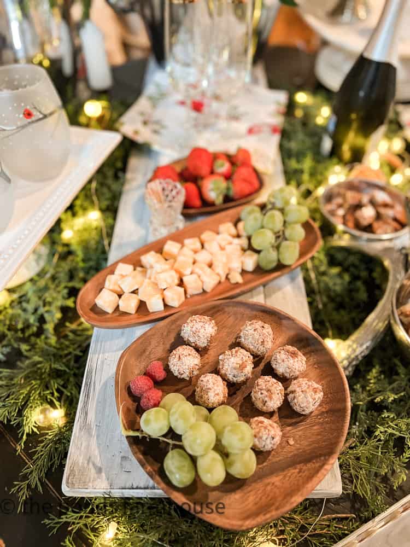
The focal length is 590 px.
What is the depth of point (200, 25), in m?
0.721
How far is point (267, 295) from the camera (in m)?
0.620
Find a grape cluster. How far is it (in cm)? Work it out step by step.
Pixel: (201, 441)
Endpoints: (145, 412), (255, 467)
Span in the image = sqrt((255 - 145)**2 + (467 - 412)**2) = 123 px
Real span ~ 9.4 cm
Depth = focal length * real span / span in the image = 590 * 9.4 / 123 = 45.1 cm
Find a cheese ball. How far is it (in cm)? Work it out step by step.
Pixel: (198, 331)
Endpoints: (185, 341), (213, 320)
Span in the image = sqrt((213 - 185)**2 + (341 - 320)**2) = 35 px
Real span ~ 3.1 cm
Depth = focal length * real span / span in the image = 590 * 3.1 / 35 = 52.3 cm
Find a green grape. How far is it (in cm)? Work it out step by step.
Pixel: (179, 467)
Endpoints: (172, 450), (186, 486)
Span in the image = sqrt((186 - 172)**2 + (486 - 450)**2) = 39 px
Real span ~ 2.9 cm
Depth = focal length * real span / span in the image = 590 * 2.9 / 39 = 43.9 cm
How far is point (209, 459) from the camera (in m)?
0.442
